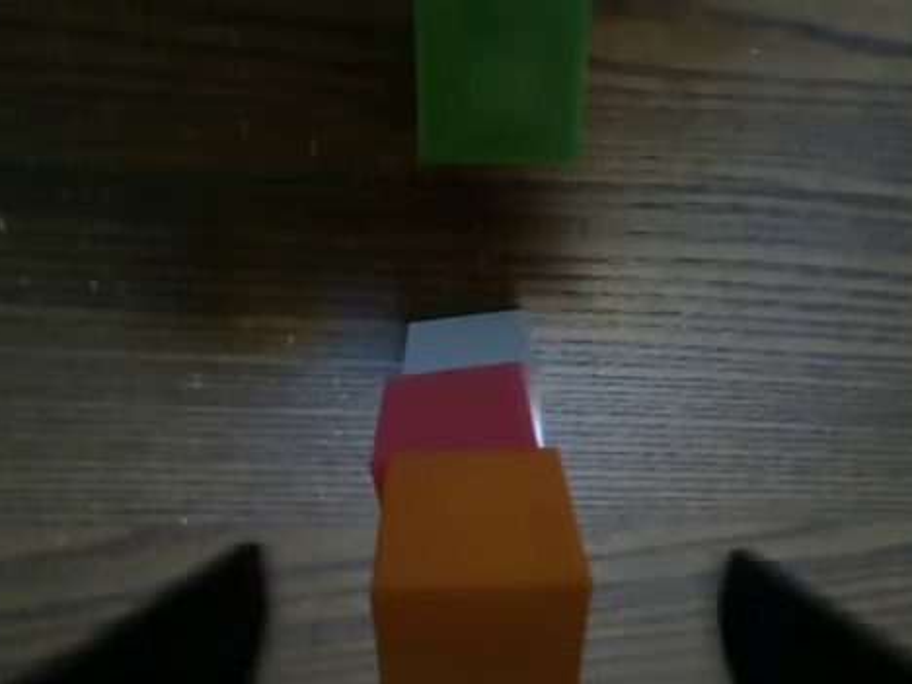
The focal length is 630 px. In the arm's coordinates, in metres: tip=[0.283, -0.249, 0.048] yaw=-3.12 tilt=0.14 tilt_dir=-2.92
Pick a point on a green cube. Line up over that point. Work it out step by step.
Green cube: at (501, 47)
Going straight down, the gripper lands at: (486, 585)
Offset right in the picture ≈ 0.006 m
Offset up in the picture ≈ 0.075 m
Picture right, in the arm's axes = (cos(yaw), sin(yaw)) = (cos(-3.12), sin(-3.12)) = (-1.000, -0.022)
Picture up, in the arm's axes = (-sin(yaw), cos(yaw)) = (0.022, -1.000)
Move = offset right × picture right + offset up × picture up = 0.006 × (-1.000, -0.022) + 0.075 × (0.022, -1.000) = (-0.004, -0.075) m
Target = tip + move = (0.283, -0.249) + (-0.004, -0.075) = (0.279, -0.324) m
Distance to move = √((-0.004)² + (-0.075)²) = 0.075 m
Lined up before the move (within 0.02 m)? 0.075 ≥ 0.02, so no
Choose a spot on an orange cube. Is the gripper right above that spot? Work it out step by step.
Orange cube: at (480, 564)
Going straight down, the gripper lands at: (486, 585)
Offset right in the picture ≈ -0.002 m
Offset up in the picture ≈ 0.017 m
Picture right, in the arm's axes = (cos(yaw), sin(yaw)) = (cos(-3.12), sin(-3.12)) = (-1.000, -0.022)
Picture up, in the arm's axes = (-sin(yaw), cos(yaw)) = (0.022, -1.000)
Move = offset right × picture right + offset up × picture up = -0.002 × (-1.000, -0.022) + 0.017 × (0.022, -1.000) = (0.002, -0.017) m
Target = tip + move = (0.283, -0.249) + (0.002, -0.017) = (0.285, -0.266) m
Distance to move = √(0.002² + (-0.017)²) = 0.017 m
Lined up (within 0.02 m)? 0.017 < 0.02, so yes
